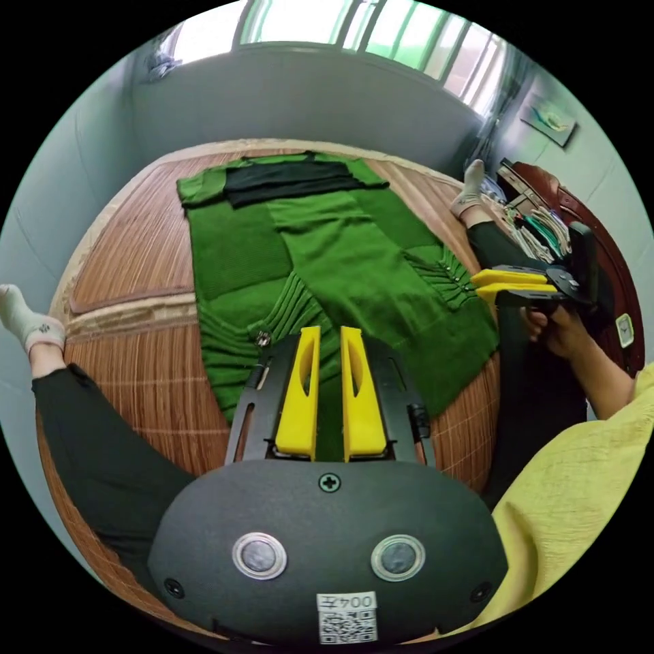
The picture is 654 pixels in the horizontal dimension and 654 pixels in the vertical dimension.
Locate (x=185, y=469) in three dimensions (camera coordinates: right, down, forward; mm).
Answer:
(-181, 172, 161)

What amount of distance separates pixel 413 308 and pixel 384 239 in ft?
0.557

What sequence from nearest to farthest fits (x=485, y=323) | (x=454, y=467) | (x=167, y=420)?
(x=167, y=420) < (x=454, y=467) < (x=485, y=323)

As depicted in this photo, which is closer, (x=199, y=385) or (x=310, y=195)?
(x=199, y=385)

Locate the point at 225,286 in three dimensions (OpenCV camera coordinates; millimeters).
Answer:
(-151, -66, 249)

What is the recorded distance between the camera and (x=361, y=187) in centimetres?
44.3

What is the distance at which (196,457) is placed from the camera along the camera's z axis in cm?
17.1

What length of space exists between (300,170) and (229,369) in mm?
540

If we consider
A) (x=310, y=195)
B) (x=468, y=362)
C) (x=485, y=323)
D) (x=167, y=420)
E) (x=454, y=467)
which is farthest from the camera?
(x=310, y=195)

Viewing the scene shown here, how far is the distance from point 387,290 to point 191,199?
0.474 meters

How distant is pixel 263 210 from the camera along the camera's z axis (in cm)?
33.6

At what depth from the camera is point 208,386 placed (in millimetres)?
205

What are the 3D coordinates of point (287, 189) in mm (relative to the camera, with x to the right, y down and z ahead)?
(-101, -339, 375)

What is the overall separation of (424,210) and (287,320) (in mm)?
550

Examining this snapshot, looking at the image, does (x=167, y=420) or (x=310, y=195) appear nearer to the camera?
(x=167, y=420)

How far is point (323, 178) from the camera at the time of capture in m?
0.422

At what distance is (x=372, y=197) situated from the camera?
428 millimetres

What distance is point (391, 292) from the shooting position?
28.7cm

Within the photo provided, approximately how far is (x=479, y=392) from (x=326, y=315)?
307mm

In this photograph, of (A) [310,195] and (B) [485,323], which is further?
(A) [310,195]

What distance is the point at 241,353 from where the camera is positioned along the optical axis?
214 mm

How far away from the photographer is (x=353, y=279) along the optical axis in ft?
0.961

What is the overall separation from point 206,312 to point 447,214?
2.485ft
